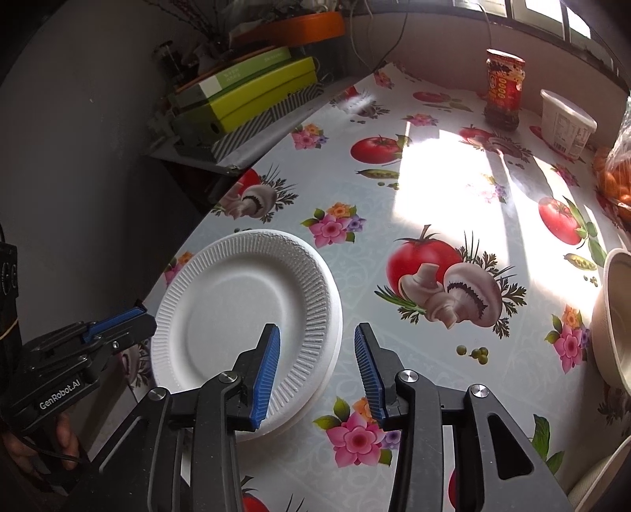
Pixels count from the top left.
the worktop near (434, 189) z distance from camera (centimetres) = 22.1
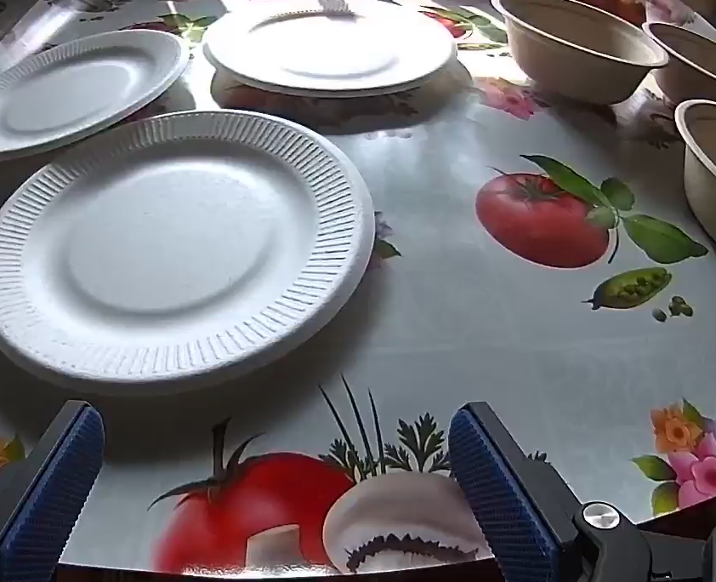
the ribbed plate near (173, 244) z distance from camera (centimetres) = 21.4
